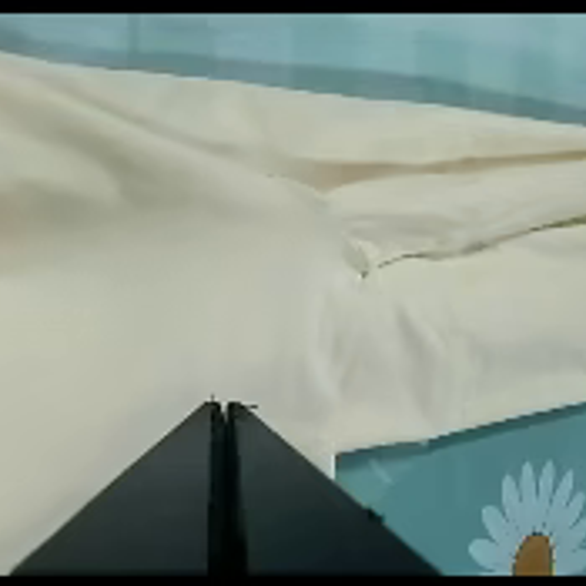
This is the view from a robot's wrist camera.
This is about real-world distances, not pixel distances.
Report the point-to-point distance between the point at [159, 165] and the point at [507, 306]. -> My estimate is 221 millimeters.
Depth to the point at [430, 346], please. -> I'd estimate 390 millimeters.
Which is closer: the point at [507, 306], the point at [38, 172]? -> The point at [38, 172].
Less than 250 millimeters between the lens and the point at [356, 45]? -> No
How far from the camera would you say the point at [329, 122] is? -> Maybe 348 millimeters.
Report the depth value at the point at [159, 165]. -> The point at [159, 165] sits about 288 millimeters away.
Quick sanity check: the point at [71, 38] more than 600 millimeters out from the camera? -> No
